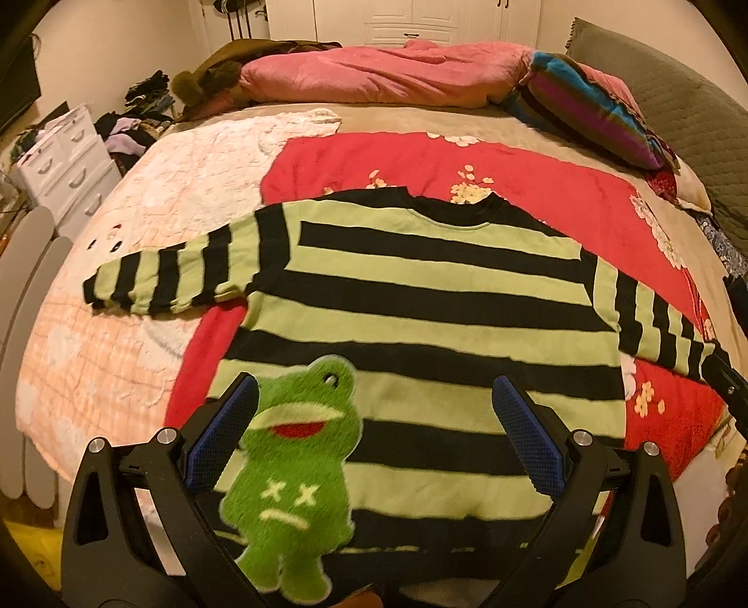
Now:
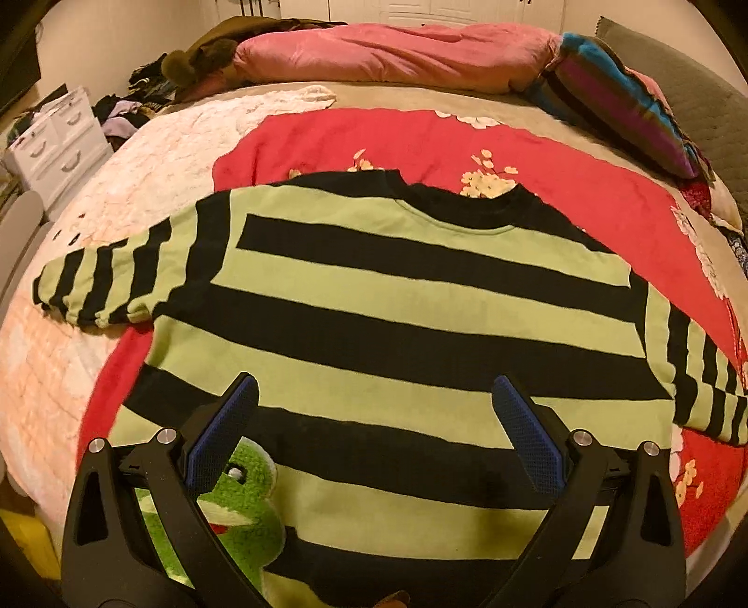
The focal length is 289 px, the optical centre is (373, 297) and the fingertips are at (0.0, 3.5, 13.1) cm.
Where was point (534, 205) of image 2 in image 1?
[504, 207]
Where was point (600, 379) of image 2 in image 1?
[555, 317]
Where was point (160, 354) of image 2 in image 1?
[253, 319]
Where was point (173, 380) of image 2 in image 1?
[267, 336]
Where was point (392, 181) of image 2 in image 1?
[402, 195]
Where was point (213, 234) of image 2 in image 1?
[274, 236]
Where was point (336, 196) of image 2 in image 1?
[364, 207]
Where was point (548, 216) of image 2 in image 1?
[514, 214]
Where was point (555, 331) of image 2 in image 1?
[520, 288]
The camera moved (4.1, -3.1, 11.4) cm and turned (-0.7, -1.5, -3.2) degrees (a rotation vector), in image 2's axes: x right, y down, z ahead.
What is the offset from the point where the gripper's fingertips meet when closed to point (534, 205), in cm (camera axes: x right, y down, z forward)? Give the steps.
Match in image 1: (504, 207)
Lens distortion: too large to triangulate
Estimated depth ≈ 25.2 cm
Right of the camera ≈ 16.5 cm
Down from the camera ≈ -9.5 cm
From the fingertips = (right, down, depth) - fingertips = (16.5, -9.5, 25.2) - (0.0, 3.5, 13.1) = (16.5, -13.0, 12.1) cm
Would closing now pinch that exact spot? no
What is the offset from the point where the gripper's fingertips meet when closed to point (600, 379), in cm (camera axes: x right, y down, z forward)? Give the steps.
Match in image 1: (555, 317)
Lens distortion: too large to triangulate
Estimated depth ≈ 16.2 cm
Right of the camera ≈ 17.3 cm
Down from the camera ≈ 6.2 cm
From the fingertips = (right, down, depth) - fingertips = (17.3, 6.2, 16.2) - (0.0, 3.5, 13.1) = (17.3, 2.7, 3.1) cm
Would closing now pinch that exact spot? no
